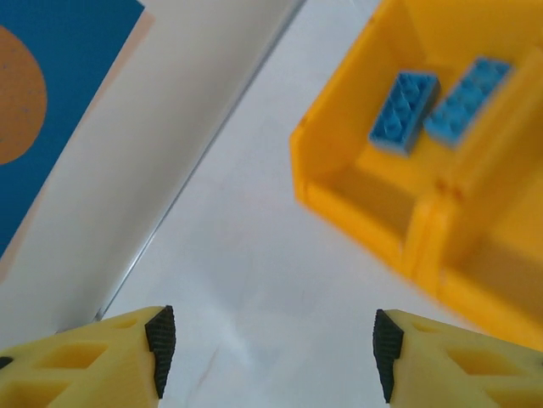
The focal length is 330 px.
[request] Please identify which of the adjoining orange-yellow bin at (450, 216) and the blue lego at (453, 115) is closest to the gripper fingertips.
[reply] adjoining orange-yellow bin
